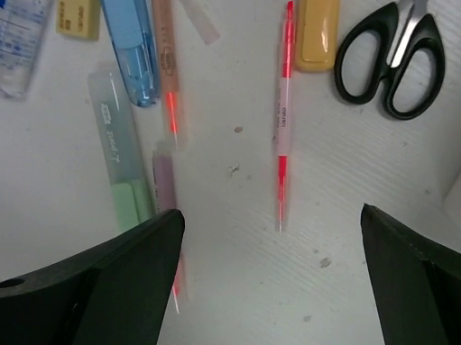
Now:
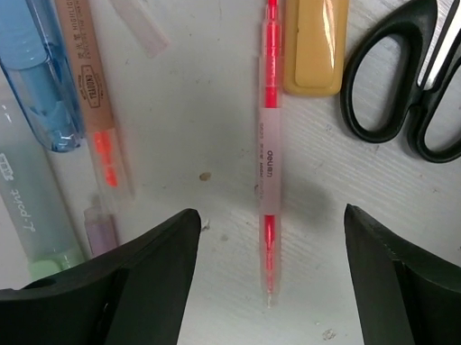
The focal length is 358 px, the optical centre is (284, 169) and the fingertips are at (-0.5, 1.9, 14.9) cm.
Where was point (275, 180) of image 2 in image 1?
[287, 129]
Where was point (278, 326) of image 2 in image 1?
[286, 251]
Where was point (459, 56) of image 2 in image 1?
[415, 43]
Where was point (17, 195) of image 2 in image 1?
[111, 135]
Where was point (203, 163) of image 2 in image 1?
[237, 120]
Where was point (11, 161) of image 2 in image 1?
[110, 111]
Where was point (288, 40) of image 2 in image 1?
[298, 32]
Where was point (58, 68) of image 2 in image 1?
[148, 49]
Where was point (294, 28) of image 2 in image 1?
[302, 23]
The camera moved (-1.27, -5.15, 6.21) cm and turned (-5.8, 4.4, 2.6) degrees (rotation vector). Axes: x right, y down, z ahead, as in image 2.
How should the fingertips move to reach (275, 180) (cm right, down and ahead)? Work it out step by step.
Same point in image 1: (287, 129)
Lens distortion: small
With the camera's turn undone = (287, 129) rotated by (5.8, -4.4, -2.6) degrees = (257, 92)
Parallax in y = 92 - 180 = -88 px
Pixels from centre = 92 - 169 = -77 px
Depth = (focal length × move down - pixels from centre × move ahead) / parallax = (358 × (-5.15) - (-77) × 6.21) / (-88) = (-1843.7 - (-478.17)) / (-88) = -1365.53 / (-88) = 15.5 cm
Right of the camera = (x - centre x) × depth / focal length = (275 - 284) × 15.5 / 358 = -0.4 cm
Down from the camera = (y - centre y) × depth / focal length = (180 - 169) × 15.5 / 358 = 0.5 cm
From the fingertips = (right, down, depth) - fingertips = (-0.4, 0.5, 15.5) - (-0.5, 1.9, 14.9) = (0.1, -1.4, 0.6) cm
If I closed now, would that point be between the fingertips? maybe
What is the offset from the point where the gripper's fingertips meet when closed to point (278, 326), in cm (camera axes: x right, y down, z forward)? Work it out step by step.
Same point in image 1: (286, 251)
Lens distortion: small
With the camera's turn undone = (286, 251) rotated by (5.8, -4.4, -2.6) degrees = (262, 214)
Parallax in y = 214 - 326 = -112 px
Pixels from centre = 214 - 169 = 45 px
Depth = (focal length × move down - pixels from centre × move ahead) / parallax = (358 × (-5.15) - 45 × 6.21) / (-112) = (-1843.7 - 279.45) / (-112) = -2123.15 / (-112) = 19.0 cm
Right of the camera = (x - centre x) × depth / focal length = (278 - 284) × 19.0 / 358 = -0.3 cm
Down from the camera = (y - centre y) × depth / focal length = (326 - 169) × 19.0 / 358 = 8.3 cm
From the fingertips = (right, down, depth) - fingertips = (-0.3, 8.3, 19.0) - (-0.5, 1.9, 14.9) = (0.2, 6.4, 4.1) cm
If I closed now, would that point be between the fingertips? no
